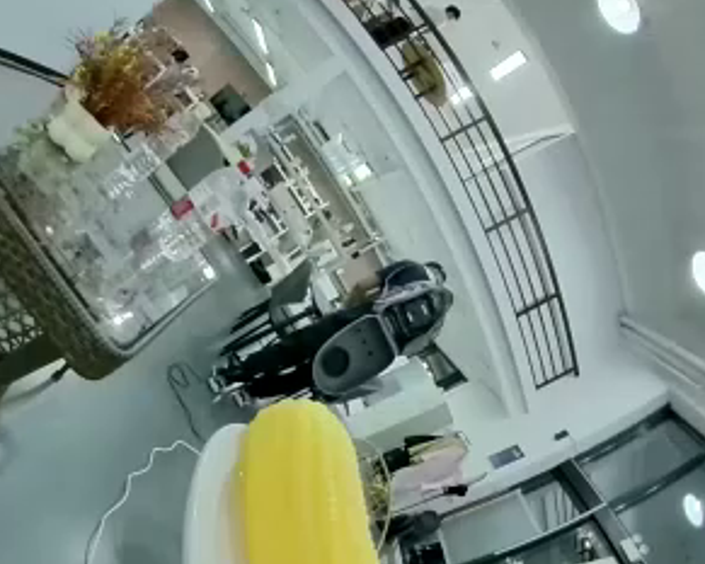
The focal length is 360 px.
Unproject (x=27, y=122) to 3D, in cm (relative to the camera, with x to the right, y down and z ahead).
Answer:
(-50.3, -32.6, 47.7)

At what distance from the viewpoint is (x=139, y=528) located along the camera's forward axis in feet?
2.697

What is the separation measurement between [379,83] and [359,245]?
6.555ft

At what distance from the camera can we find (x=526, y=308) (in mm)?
5602

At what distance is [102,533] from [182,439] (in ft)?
2.174

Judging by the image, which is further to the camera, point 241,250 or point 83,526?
point 241,250

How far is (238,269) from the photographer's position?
4.154 meters

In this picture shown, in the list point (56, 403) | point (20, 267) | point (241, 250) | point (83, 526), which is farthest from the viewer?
point (241, 250)

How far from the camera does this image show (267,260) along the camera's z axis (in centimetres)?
458.0

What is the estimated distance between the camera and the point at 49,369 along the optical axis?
86.7 centimetres

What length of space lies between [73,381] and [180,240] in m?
0.744

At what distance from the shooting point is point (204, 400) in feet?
5.691

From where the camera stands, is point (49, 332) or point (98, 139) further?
point (98, 139)

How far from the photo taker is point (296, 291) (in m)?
2.527

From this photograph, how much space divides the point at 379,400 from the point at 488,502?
2239 millimetres

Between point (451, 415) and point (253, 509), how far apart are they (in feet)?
20.581

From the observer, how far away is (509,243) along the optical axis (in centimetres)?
543.9

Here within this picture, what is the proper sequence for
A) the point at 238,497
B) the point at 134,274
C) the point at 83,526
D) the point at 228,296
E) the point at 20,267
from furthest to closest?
the point at 228,296 > the point at 83,526 > the point at 134,274 > the point at 20,267 > the point at 238,497

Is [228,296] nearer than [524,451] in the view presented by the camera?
Yes

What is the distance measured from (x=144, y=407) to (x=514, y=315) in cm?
534.2

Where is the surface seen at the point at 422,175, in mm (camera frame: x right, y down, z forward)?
(896, -1325, 5023)

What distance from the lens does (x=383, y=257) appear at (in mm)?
5156

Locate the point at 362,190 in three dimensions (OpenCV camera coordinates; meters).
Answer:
(0.145, -1.157, 5.012)
